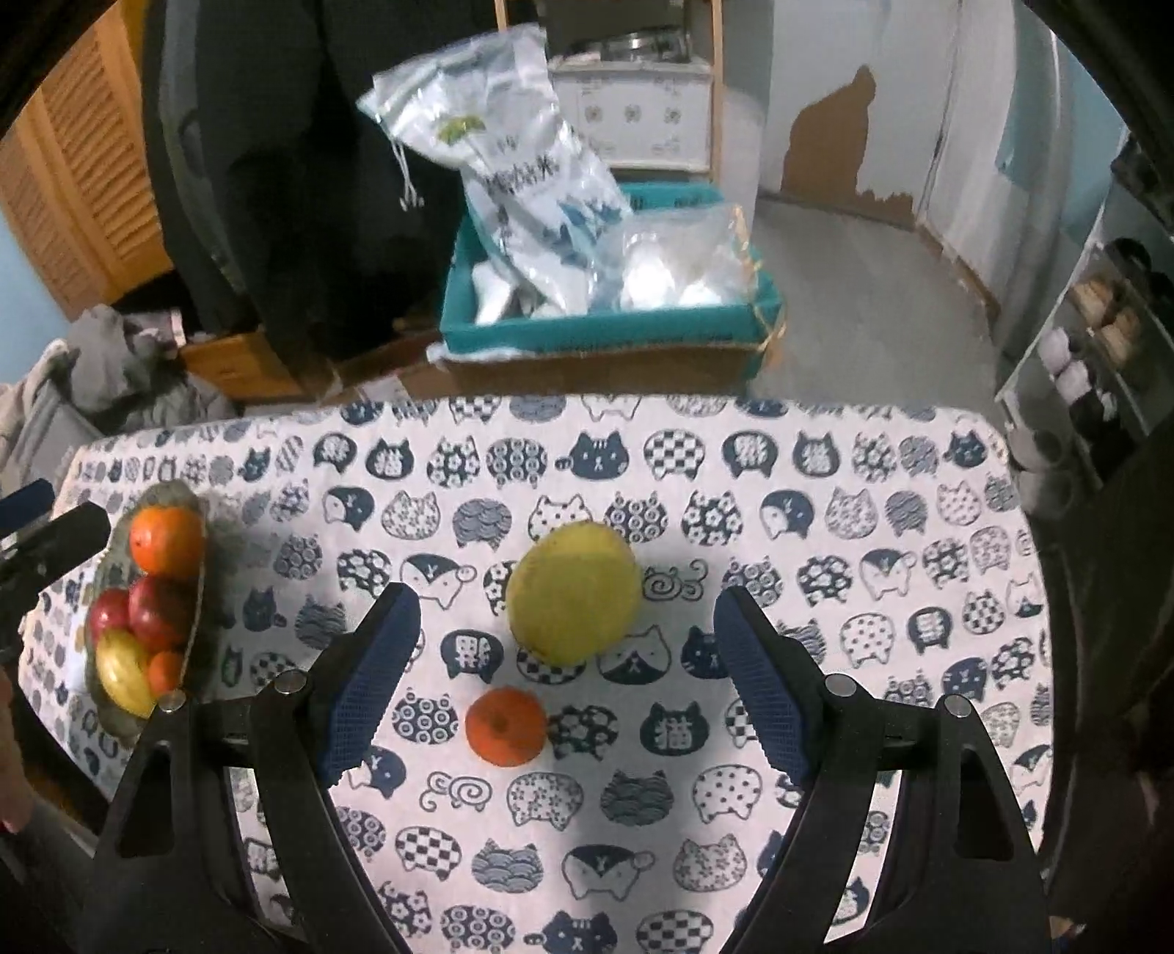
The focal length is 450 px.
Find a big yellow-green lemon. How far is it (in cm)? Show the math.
Location: (574, 592)
Endpoints: (512, 630), (634, 556)
Size in the image = √((634 − 512)² + (630 − 556)²) = 143 px
Real size ≈ 7.4 cm
Depth = focal length × real size ÷ size in the image = 450 × 7.4 ÷ 143 = 23.3 cm
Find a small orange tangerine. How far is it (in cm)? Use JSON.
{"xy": [505, 726], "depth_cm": 19.6}
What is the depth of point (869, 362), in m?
0.830
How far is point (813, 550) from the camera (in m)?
0.264
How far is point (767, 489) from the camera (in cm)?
28.0
